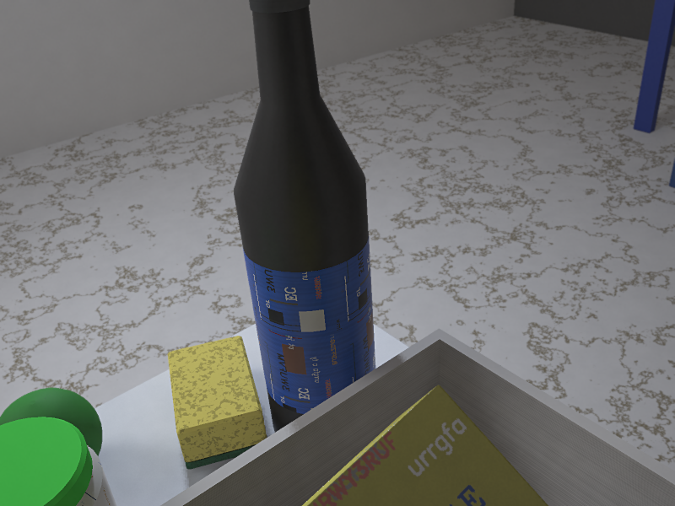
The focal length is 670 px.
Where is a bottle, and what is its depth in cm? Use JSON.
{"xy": [302, 225], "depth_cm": 35.6}
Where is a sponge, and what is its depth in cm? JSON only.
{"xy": [214, 401], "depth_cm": 45.2}
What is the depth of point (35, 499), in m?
0.30
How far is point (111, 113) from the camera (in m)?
3.02
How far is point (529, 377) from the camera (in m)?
1.50
